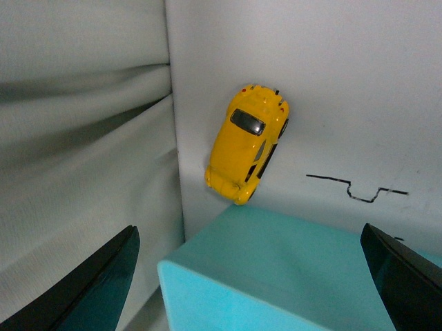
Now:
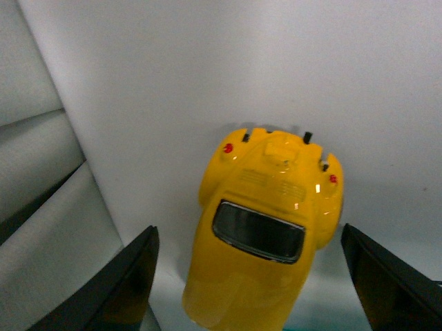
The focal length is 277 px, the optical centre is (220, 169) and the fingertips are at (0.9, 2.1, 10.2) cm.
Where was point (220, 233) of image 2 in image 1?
[233, 120]
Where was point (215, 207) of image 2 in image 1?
[233, 112]
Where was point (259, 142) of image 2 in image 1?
[256, 90]
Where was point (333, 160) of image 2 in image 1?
[285, 103]
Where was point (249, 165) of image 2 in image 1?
[250, 97]
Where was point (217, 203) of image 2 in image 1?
[234, 110]
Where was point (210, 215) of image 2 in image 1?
[230, 114]
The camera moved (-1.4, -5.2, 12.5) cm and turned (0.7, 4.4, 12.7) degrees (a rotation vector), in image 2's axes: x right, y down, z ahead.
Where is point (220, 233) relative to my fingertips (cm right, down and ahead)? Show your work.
Same point in image 1: (233, 120)
Lens distortion: small
Corrected for the turn = (233, 120) rotated by (-0.7, -4.4, -12.7) degrees = (201, 124)
Parallax in y = 124 − 233 = -109 px
Pixels from centre = 124 − 169 = -45 px
Depth = (focal length × move down − pixels from centre × move ahead) ÷ parallax = (277 × (-5.2) − (-45) × 12.5) ÷ (-109) = (-1440.4 − (-562.5)) ÷ (-109) = -877.9 ÷ (-109) = 8.1 cm
Right of the camera = (x − centre x) × depth ÷ focal length = (220 − 220) × 8.1 ÷ 277 = 0.0 cm
Down from the camera = (y − centre y) × depth ÷ focal length = (233 − 169) × 8.1 ÷ 277 = 1.9 cm
From the fingertips = (right, down, depth) − fingertips = (0.0, 1.9, 8.1) − (0.9, 2.1, 10.2) = (-0.9, -0.2, -2.1) cm
Between the fingers? maybe
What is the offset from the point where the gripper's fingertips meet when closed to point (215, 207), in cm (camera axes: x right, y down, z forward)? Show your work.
Same point in image 1: (233, 112)
Lens distortion: small
Corrected for the turn = (233, 112) rotated by (-0.7, -4.4, -12.7) degrees = (199, 116)
Parallax in y = 116 − 207 = -91 px
Pixels from centre = 116 − 169 = -53 px
Depth = (focal length × move down − pixels from centre × move ahead) ÷ parallax = (277 × (-5.2) − (-53) × 12.5) ÷ (-91) = (-1440.4 − (-662.5)) ÷ (-91) = -777.9 ÷ (-91) = 8.5 cm
Right of the camera = (x − centre x) × depth ÷ focal length = (215 − 220) × 8.5 ÷ 277 = -0.2 cm
Down from the camera = (y − centre y) × depth ÷ focal length = (207 − 169) × 8.5 ÷ 277 = 1.2 cm
From the fingertips = (right, down, depth) − fingertips = (-0.2, 1.2, 8.5) − (0.9, 2.1, 10.2) = (-1.1, -0.9, -1.7) cm
Between the fingers? maybe
